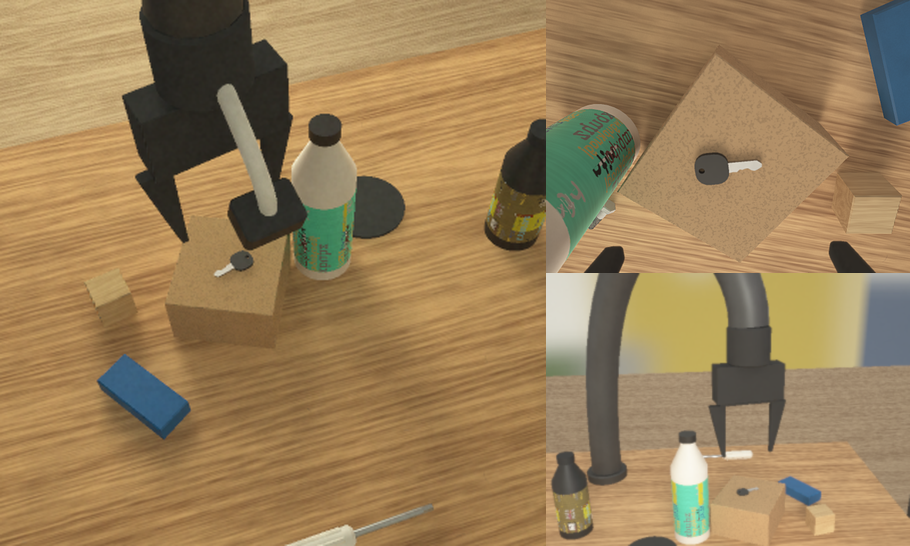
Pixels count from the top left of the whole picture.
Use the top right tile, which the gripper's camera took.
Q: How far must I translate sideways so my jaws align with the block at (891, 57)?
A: 11.8 centimetres to the right.
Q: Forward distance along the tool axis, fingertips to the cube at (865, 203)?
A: About 10.0 centimetres.
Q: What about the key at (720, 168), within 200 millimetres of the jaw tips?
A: Yes.
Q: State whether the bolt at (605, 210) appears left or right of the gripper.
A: Left.
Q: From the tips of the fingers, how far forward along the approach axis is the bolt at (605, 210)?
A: About 13.2 centimetres.
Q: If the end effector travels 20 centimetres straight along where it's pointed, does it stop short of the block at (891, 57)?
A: No.
